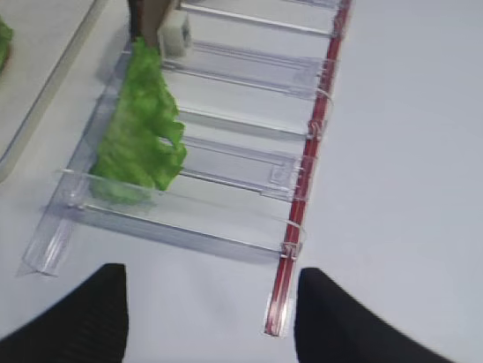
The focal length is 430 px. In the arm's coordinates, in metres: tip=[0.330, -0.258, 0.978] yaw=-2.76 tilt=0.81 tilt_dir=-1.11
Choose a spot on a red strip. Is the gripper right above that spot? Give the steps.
Red strip: at (304, 178)
Spot straight below the gripper: (234, 349)
Gap right in the picture ≈ 0.056 m
Gap up in the picture ≈ 0.127 m
Picture right, in the arm's axes = (cos(yaw), sin(yaw)) = (cos(-2.76), sin(-2.76)) = (-0.928, -0.372)
Picture up, in the arm's axes = (-sin(yaw), cos(yaw)) = (0.372, -0.928)
Move = gap right * picture right + gap up * picture up = 0.056 * (-0.928, -0.372) + 0.127 * (0.372, -0.928) = (-0.005, -0.139) m
Target = tip + move = (0.330, -0.258) + (-0.005, -0.139) = (0.325, -0.397) m
Distance to move = sqrt((-0.005)^2 + (-0.139)^2) = 0.139 m
Lined up (within 0.02 m)? 0.139 >= 0.02, so no
